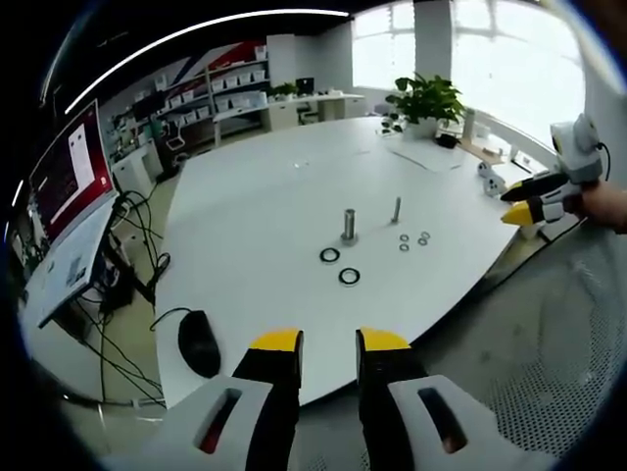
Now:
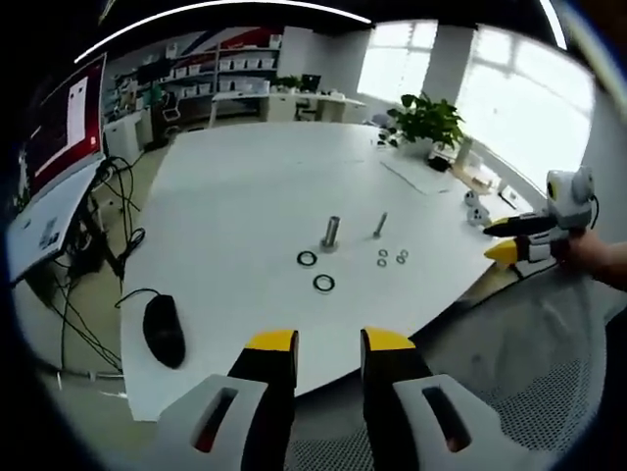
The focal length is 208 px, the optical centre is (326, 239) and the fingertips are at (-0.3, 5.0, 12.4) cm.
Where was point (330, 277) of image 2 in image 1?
[354, 270]
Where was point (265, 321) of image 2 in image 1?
[294, 321]
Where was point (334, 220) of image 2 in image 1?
[349, 213]
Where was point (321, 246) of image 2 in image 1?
[342, 241]
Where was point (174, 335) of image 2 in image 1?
[209, 346]
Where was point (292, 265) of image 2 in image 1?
[315, 263]
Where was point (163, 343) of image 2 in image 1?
[199, 356]
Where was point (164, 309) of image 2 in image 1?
[197, 324]
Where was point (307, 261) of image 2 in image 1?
[330, 257]
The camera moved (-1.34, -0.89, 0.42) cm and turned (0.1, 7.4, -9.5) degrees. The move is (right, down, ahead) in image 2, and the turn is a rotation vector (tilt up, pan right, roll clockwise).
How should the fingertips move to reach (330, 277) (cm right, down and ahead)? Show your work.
Match in image 1: (354, 270)
Lens distortion: small
Without the rotation = (354, 270) rotated by (-0.1, -7.4, 9.5) degrees = (322, 272)
Parallax in x = 322 - 330 = -8 px, too small to triangulate
Depth by eye ≈ 34.0 cm
Right of the camera ≈ 0.6 cm
Down from the camera ≈ 6.4 cm
From the fingertips = (right, down, depth) - fingertips = (0.6, 6.4, 34.0) - (-0.3, 5.0, 12.4) = (0.9, 1.4, 21.6) cm
Between the fingers? no
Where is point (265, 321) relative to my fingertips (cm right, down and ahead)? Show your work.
Match in image 1: (294, 321)
Lens distortion: too large to triangulate
Depth by eye ≈ 26.8 cm
Right of the camera ≈ -8.7 cm
Down from the camera ≈ 11.6 cm
From the fingertips = (right, down, depth) - fingertips = (-8.7, 11.6, 26.8) - (-0.3, 5.0, 12.4) = (-8.4, 6.6, 14.4) cm
Between the fingers? no
